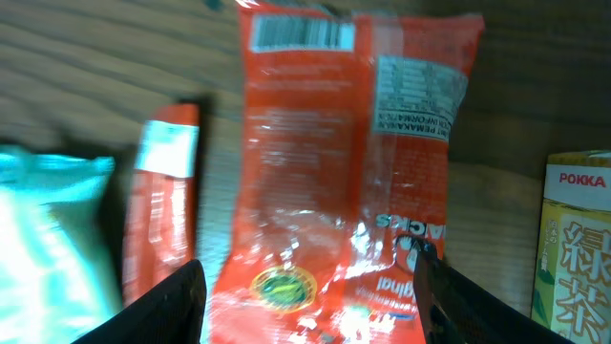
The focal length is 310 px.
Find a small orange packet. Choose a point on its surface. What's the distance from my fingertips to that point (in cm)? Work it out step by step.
Where the fingertips would meet: at (302, 284), depth ≈ 9.5 cm
Small orange packet: at (357, 77), depth ≈ 12.4 cm
Ahead = object depth − fingertip depth = 12.4 − 9.5 = 2.9 cm
Right of the fingertips ≈ 2.2 cm
Down from the fingertips ≈ -7.2 cm
Straight-line distance = √(ahead² + right² + down²) = √(2.9² + 2.2² + (-7.2)²) = 8.1 cm
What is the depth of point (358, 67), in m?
0.12
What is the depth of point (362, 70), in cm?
12.4
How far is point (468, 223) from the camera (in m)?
0.15
